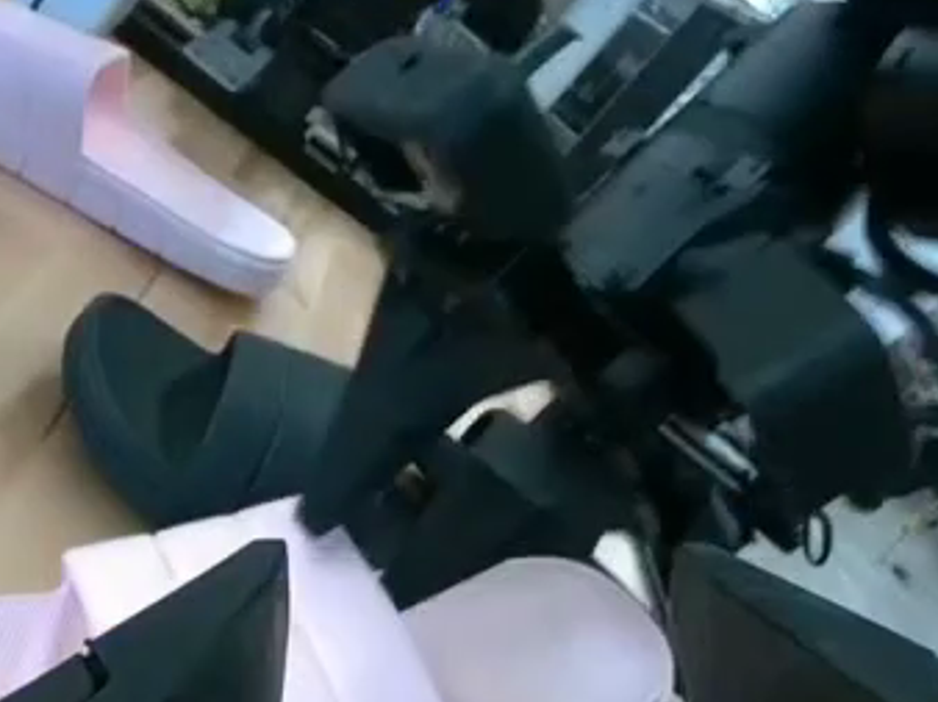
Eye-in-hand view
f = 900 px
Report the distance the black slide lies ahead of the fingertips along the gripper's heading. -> roughly 8.8 inches
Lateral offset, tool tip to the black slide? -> left by 3.4 inches
